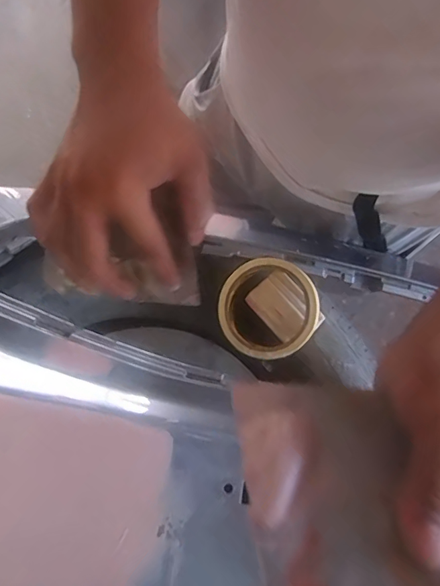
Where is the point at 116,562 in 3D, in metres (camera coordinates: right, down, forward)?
(-0.080, 0.208, 0.359)

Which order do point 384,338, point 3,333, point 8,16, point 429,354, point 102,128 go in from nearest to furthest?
point 429,354 < point 102,128 < point 3,333 < point 384,338 < point 8,16

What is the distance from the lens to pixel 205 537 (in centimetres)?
37.2

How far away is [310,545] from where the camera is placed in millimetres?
199

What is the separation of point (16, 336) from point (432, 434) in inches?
13.56

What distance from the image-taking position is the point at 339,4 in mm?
277

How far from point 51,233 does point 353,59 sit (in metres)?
0.23

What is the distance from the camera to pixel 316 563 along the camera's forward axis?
0.19 metres

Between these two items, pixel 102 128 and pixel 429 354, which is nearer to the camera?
pixel 429 354

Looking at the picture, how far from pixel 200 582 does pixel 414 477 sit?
24.4cm

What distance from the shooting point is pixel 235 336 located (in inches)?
18.08

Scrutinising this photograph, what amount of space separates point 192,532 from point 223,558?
32 mm

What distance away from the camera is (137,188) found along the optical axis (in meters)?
0.29

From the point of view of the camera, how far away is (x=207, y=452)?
38.1 cm

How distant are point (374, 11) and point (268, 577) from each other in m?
0.30

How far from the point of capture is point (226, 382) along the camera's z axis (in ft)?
1.37

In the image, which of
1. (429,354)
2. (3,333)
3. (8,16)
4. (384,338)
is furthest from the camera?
(8,16)

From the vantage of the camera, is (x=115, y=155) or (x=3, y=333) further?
(x=3, y=333)

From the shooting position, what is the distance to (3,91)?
148.9 centimetres

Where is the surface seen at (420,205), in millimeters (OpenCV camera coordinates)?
(202, -88, 469)

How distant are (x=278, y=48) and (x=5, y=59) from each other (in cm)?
153.5

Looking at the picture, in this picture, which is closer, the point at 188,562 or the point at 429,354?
the point at 429,354

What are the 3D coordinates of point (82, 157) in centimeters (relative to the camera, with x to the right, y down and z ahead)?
(-8.5, -8.4, 28.7)
